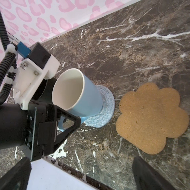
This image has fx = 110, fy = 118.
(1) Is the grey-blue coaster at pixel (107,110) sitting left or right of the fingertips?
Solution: right
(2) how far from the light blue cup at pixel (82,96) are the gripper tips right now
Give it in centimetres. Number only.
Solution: 11.3
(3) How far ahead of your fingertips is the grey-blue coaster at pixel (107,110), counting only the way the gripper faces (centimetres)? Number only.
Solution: 16.5
